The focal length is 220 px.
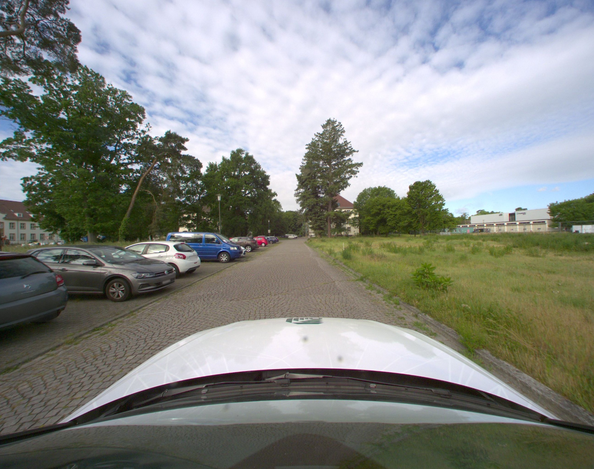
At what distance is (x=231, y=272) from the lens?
9949mm

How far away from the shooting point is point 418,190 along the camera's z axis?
4295 centimetres

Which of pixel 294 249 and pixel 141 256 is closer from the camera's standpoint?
pixel 141 256

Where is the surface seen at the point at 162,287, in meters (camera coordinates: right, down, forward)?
(-3.97, 1.54, 6.35)

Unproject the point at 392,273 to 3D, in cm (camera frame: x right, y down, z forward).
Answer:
(289, 126, 699)

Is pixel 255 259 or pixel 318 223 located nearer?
pixel 255 259

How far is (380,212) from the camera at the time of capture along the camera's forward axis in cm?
5805

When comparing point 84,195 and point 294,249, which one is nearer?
point 294,249

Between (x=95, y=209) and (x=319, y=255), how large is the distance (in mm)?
37138

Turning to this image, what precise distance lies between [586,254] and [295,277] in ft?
47.8

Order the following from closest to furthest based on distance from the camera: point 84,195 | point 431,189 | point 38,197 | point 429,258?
1. point 429,258
2. point 84,195
3. point 431,189
4. point 38,197

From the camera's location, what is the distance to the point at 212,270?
11.1 meters

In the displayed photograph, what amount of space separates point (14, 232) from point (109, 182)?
81184 mm

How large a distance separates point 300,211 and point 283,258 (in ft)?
150

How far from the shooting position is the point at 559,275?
22.1 feet

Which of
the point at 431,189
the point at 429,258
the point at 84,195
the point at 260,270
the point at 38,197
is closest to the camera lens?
the point at 260,270

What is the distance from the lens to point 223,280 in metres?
8.14

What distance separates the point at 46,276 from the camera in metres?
4.03

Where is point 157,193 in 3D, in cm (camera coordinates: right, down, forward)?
(-2487, -672, 3845)

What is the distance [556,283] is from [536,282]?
0.38 meters

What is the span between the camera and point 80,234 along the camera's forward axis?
2053 inches

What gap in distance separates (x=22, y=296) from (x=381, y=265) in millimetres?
9216

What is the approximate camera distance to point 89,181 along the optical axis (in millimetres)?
33440
